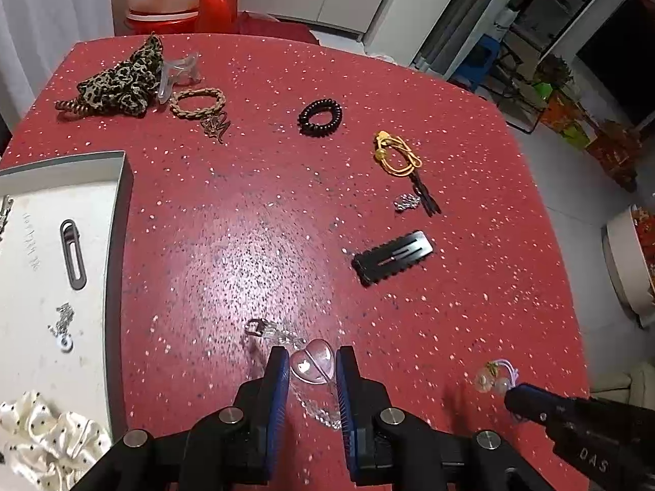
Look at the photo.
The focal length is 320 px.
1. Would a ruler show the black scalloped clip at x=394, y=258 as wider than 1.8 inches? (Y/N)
N
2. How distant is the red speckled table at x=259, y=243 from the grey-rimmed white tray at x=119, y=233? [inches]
4.5 inches
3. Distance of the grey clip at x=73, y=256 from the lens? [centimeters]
19.9 centimeters
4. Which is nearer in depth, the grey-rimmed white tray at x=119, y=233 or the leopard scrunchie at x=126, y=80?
the grey-rimmed white tray
